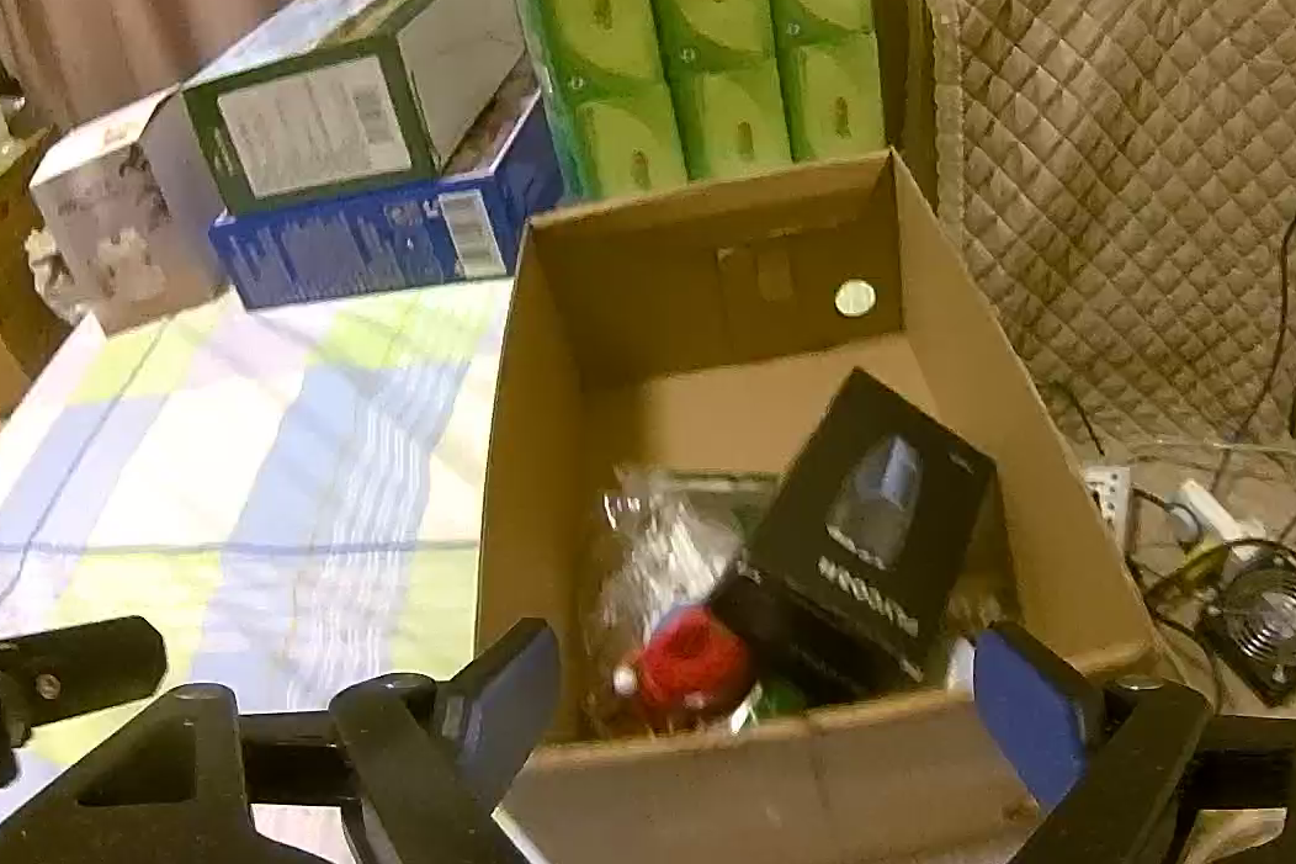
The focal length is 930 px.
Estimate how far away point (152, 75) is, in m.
1.529
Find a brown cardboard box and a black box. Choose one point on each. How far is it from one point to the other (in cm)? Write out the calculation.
Brown cardboard box: pixel (678, 329), depth ≈ 55.4 cm
Black box: pixel (842, 586), depth ≈ 33.0 cm
Gap across the image ≈ 14.0 cm
Depth gap = 55.4 - 33.0 = 22.4 cm
Distance = √(gap across the image² + depth gap²) = √(14.0² + 22.4²) = 26.4 cm
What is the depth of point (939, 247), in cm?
44.2
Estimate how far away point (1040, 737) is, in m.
0.101
